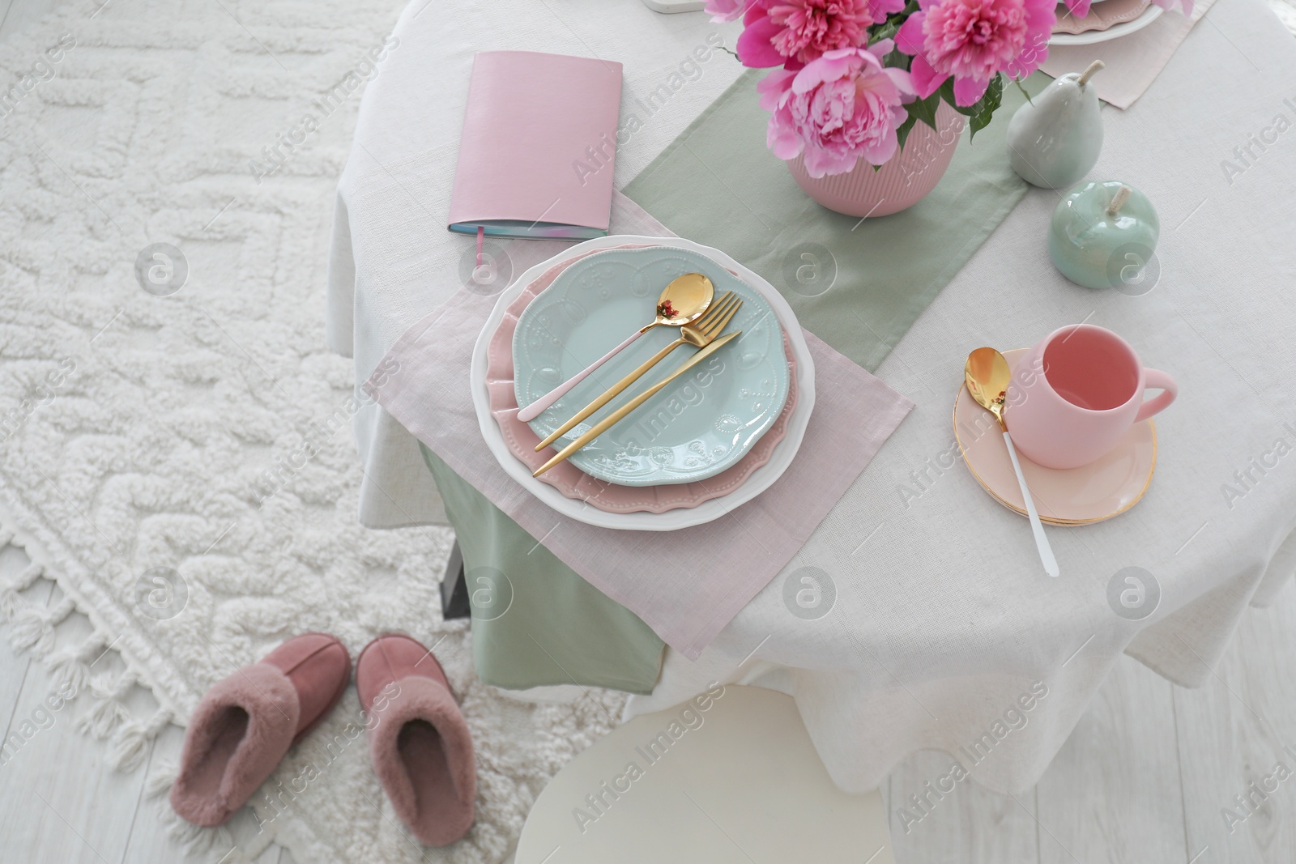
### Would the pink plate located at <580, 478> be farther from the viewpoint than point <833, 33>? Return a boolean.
True

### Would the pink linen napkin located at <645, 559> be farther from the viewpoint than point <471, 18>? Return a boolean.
False

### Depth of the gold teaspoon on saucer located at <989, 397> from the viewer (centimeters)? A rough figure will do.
About 94 cm

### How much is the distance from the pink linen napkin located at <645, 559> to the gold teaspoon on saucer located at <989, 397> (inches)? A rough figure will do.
About 12 in

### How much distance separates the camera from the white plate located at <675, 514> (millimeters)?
About 886 mm

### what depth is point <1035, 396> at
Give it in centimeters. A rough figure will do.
About 88 cm

